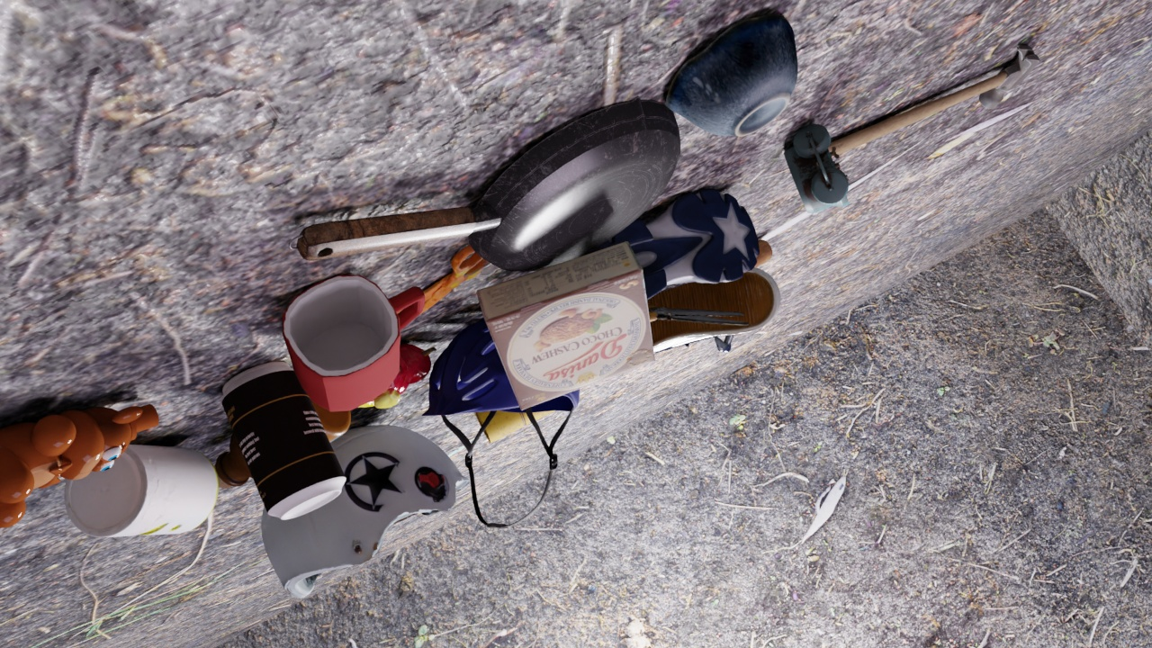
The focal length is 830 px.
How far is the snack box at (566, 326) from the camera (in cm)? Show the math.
Edge pixels: (496, 349), (647, 299)
Real size ~ 14.8 cm
Size in pixels = sqrt((647 - 496)**2 + (349 - 299)**2) = 159 px
Distance = focal length * real size / size in pixels = 830 * 14.8 / 159 = 77.3 cm
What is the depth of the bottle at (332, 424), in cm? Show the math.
Edge pixels: (217, 476), (349, 411)
Real size ~ 15.0 cm
Size in pixels = sqrt((349 - 217)**2 + (476 - 411)**2) = 147 px
Distance = focal length * real size / size in pixels = 830 * 15.0 / 147 = 84.7 cm
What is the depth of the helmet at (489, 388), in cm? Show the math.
Edge pixels: (428, 380), (553, 475)
Real size ~ 17.5 cm
Size in pixels = sqrt((553 - 428)**2 + (475 - 380)**2) = 157 px
Distance = focal length * real size / size in pixels = 830 * 17.5 / 157 = 92.5 cm
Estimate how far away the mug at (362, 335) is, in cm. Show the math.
Edge pixels: (286, 311), (422, 311)
Real size ~ 11.2 cm
Size in pixels = 422 - 286 = 136 px
Distance = focal length * real size / size in pixels = 830 * 11.2 / 136 = 68.4 cm
